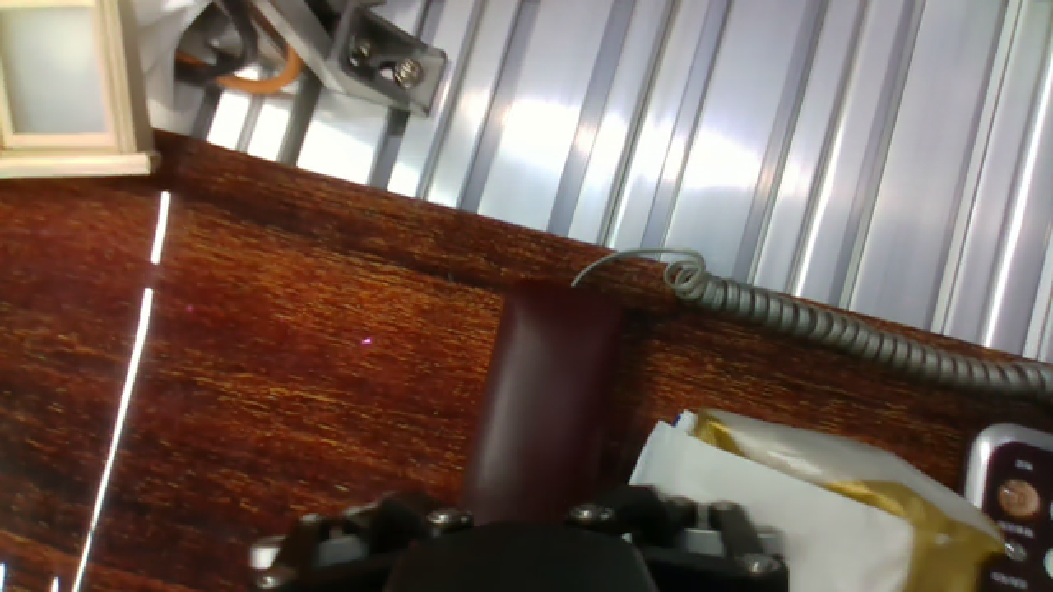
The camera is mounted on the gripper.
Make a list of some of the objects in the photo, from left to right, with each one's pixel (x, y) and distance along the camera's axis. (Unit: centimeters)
wooden frame: [125, 147]; 29.0 cm
metal bracket: [367, 56]; 29.6 cm
dark red case: [538, 439]; 27.3 cm
coiled gray cord: [688, 277]; 29.9 cm

